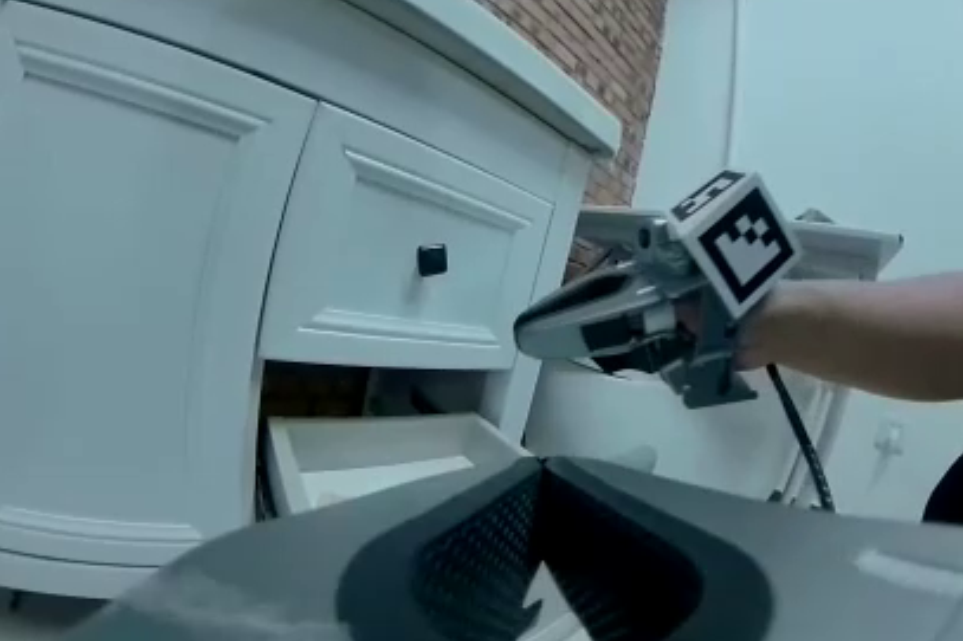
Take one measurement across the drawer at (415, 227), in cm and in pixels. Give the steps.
True span: about 21.8 cm
Edge pixels: (379, 365), (435, 152)
Span in the image = sqrt((435 - 379)^2 + (365 - 152)^2) = 220 px
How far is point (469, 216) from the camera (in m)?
0.376
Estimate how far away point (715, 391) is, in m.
0.234
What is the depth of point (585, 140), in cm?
44.9
